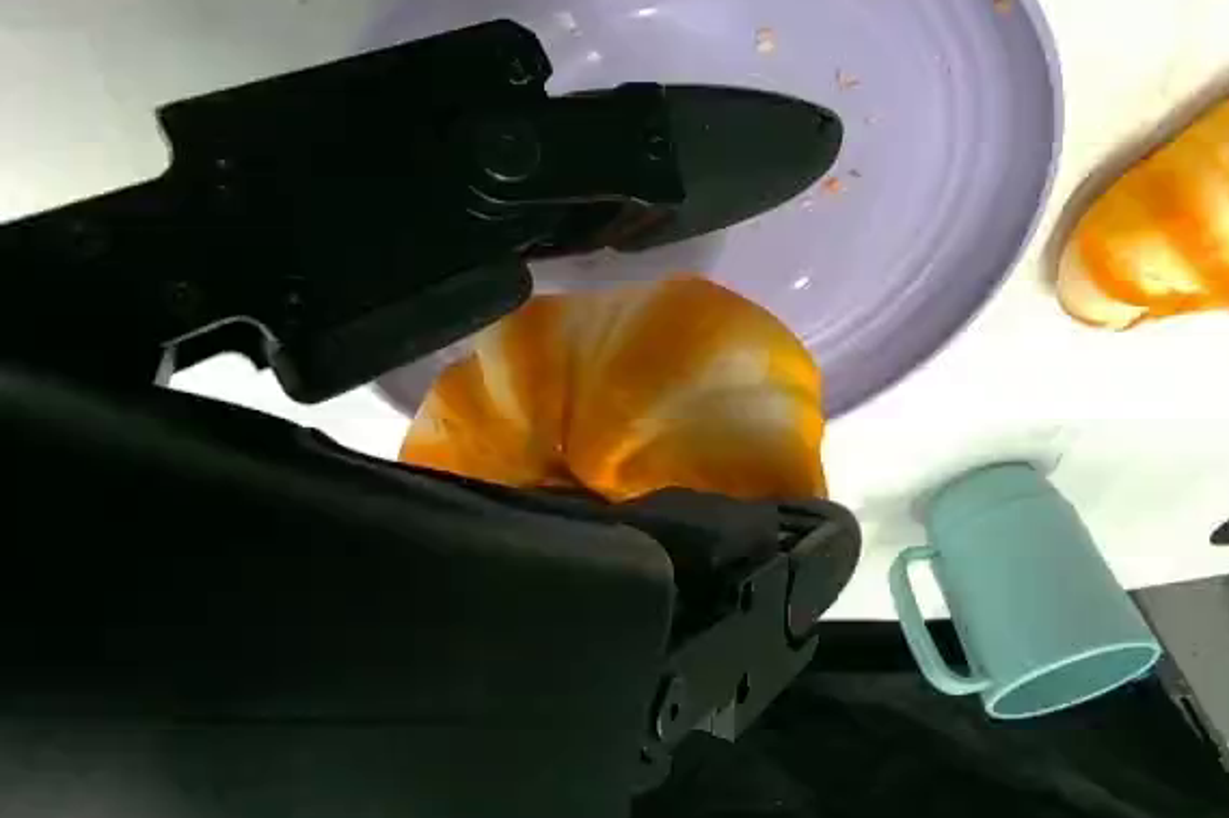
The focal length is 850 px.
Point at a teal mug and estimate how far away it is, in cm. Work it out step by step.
Pixel: (1052, 635)
Opposite edges: (935, 492), (1069, 704)
Size in the image = √((1069 − 935)² + (704 − 492)²) = 251 px
Actual size ≈ 10.9 cm
Distance from the camera = focal length × actual size / size in the image = 850 × 10.9 / 251 = 36.9 cm
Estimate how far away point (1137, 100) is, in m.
0.250
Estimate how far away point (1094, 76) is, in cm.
24.0
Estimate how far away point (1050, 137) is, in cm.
21.9
